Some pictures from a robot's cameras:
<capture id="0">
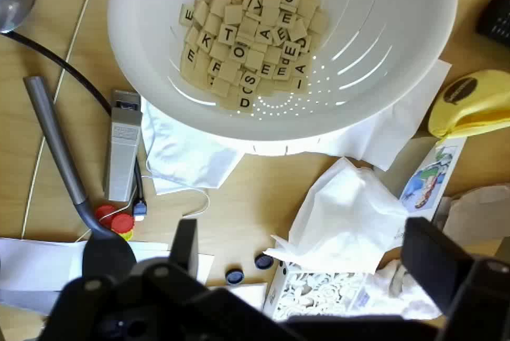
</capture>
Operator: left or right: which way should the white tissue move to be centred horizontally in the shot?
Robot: Left.
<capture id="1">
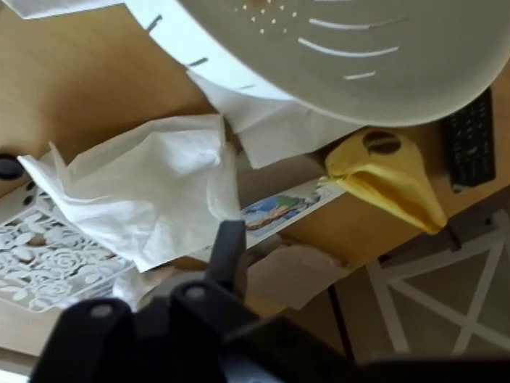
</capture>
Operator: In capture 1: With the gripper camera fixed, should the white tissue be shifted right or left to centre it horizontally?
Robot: Right.
